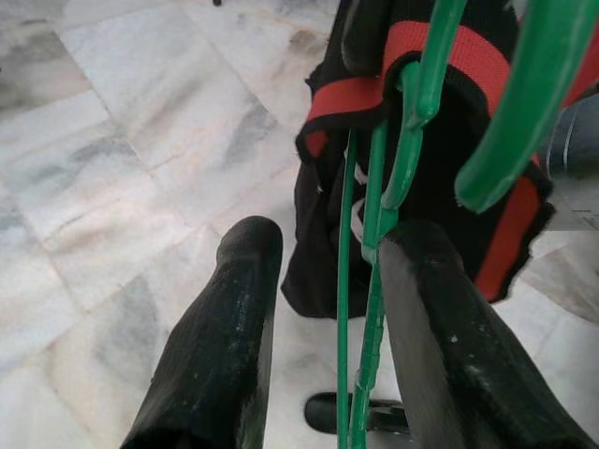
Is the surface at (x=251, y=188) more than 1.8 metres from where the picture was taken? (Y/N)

N.

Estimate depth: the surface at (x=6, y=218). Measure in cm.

84.0 centimetres.

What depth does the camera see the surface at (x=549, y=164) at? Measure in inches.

11.2 inches.

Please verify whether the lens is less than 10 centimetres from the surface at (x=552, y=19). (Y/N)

Y.

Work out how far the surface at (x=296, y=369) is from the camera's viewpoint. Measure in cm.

72.5 centimetres.

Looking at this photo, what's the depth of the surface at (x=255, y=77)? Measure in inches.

38.7 inches.

